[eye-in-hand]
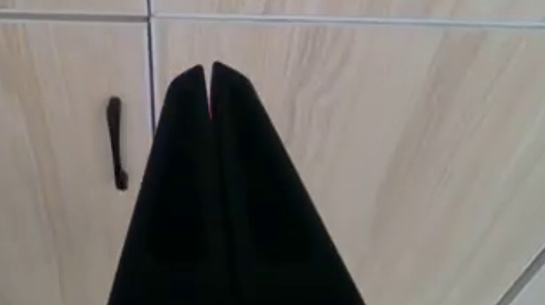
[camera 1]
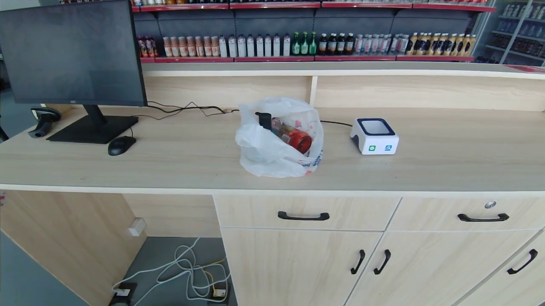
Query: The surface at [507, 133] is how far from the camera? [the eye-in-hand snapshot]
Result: 49.9 cm
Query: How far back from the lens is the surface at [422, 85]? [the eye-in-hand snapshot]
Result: 43.9 cm
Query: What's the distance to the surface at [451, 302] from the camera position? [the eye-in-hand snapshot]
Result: 77.2 cm
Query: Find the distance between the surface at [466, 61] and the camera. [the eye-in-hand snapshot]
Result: 42.4 cm
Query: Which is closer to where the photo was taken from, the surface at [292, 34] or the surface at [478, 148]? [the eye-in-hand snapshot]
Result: the surface at [292, 34]
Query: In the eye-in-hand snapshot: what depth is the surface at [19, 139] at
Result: 44.4 cm
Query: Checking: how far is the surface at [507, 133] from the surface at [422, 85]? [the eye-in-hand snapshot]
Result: 10.5 cm
